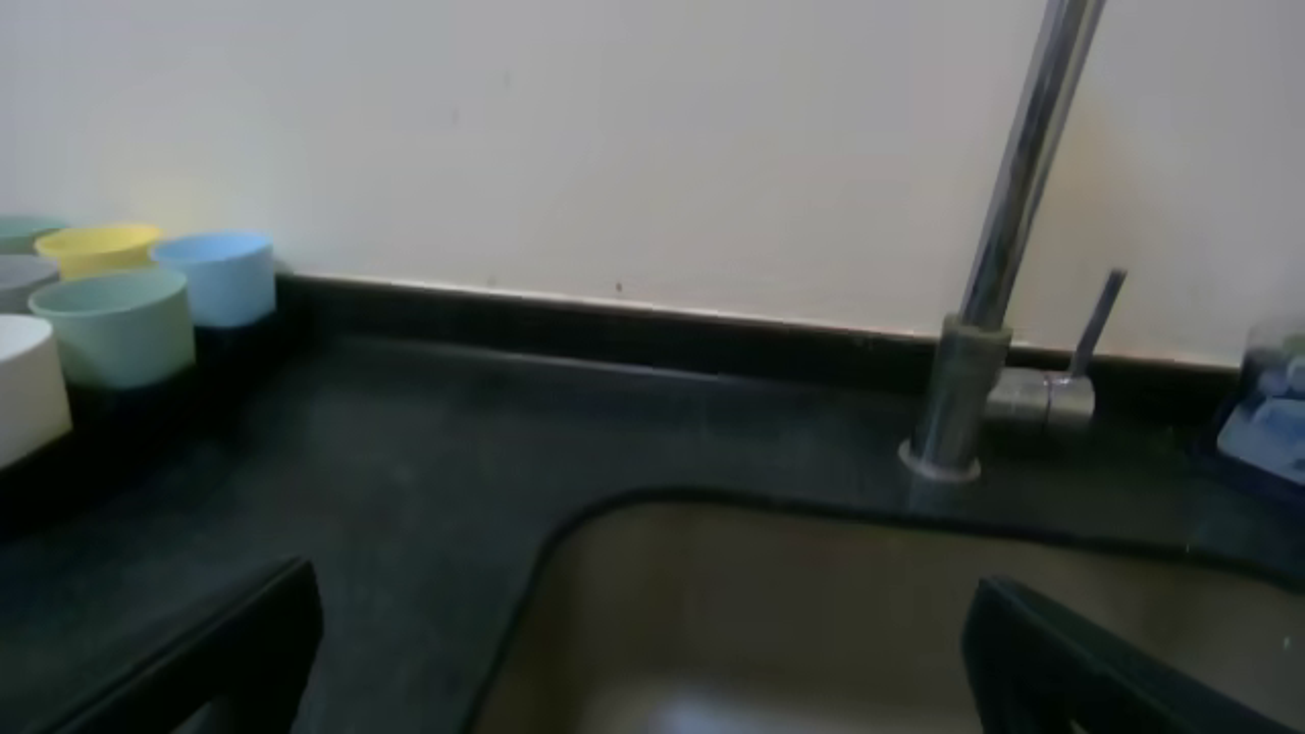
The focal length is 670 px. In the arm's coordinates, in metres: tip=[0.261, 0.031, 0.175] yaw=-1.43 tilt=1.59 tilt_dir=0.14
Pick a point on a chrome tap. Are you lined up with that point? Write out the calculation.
Chrome tap: pixel (1012, 243)
Spot straight below the gripper: below the image
Offset right in the image ≈ 0.189 m
Offset up in the image ≈ 0.275 m
Image right, in the arm's axes = (cos(yaw), sin(yaw)) = (cos(-1.43), sin(-1.43)) = (0.140, -0.990)
Image up, in the arm's axes = (-sin(yaw), cos(yaw)) = (0.990, 0.140)
Move = offset right * image right + offset up * image up = 0.189 * (0.140, -0.990) + 0.275 * (0.990, 0.140) = (0.299, -0.149) m
New position = tip + move = (0.261, 0.031) + (0.299, -0.149) = (0.560, -0.118) m
Distance to move = sqrt(0.299^2 + (-0.149)^2) = 0.334 m
Lined up (within 0.02 m)? 0.334 >= 0.02, so no
